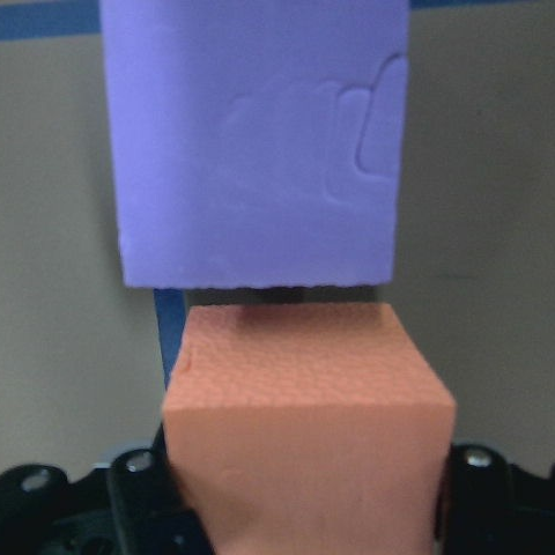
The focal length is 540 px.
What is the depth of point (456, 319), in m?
0.180
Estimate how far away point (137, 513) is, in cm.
9.3
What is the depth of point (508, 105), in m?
0.159
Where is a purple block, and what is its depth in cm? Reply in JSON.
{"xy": [257, 140], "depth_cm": 10.6}
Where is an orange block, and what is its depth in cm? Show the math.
Position in the image: (304, 434)
Endpoints: (163, 422), (453, 422)
Size in pixels = 453 - 163 = 290 px
Physical size: about 5.7 cm
Depth = focal length * physical size / size in pixels = 540 * 5.7 / 290 = 10.6 cm
